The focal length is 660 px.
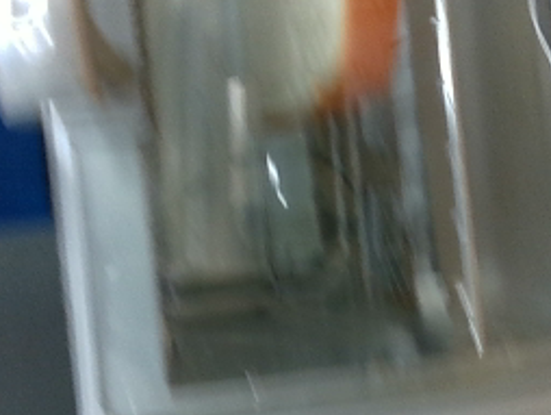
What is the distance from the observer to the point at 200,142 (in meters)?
0.405

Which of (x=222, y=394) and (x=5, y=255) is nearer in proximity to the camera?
(x=222, y=394)

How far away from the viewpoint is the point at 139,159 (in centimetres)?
18.8

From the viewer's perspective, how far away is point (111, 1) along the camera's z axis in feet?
0.613

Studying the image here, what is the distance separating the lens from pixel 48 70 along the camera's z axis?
14.1cm

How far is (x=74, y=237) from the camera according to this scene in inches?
7.45

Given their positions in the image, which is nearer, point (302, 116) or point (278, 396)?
point (278, 396)

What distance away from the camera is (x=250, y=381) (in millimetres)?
194

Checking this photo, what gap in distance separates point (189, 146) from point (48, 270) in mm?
238

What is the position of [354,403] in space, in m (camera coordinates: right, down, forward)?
(0.023, 0.055, 0.187)

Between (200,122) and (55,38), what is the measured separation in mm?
260

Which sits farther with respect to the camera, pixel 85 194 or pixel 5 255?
pixel 5 255

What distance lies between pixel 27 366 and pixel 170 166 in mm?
283

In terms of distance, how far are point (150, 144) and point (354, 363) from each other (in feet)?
0.304

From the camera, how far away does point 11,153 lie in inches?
9.11

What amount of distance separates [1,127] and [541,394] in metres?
0.192

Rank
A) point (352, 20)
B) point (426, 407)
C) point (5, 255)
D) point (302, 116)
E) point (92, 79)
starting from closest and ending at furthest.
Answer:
point (92, 79) < point (426, 407) < point (352, 20) < point (302, 116) < point (5, 255)

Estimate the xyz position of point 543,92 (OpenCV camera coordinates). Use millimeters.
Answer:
(91, -39, 223)

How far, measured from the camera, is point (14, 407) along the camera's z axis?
58.6 centimetres

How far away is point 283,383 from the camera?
0.632ft

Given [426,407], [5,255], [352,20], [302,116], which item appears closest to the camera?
[426,407]

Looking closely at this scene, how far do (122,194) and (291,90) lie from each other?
0.318 feet

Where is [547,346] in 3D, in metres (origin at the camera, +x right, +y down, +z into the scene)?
(0.087, 0.044, 0.208)
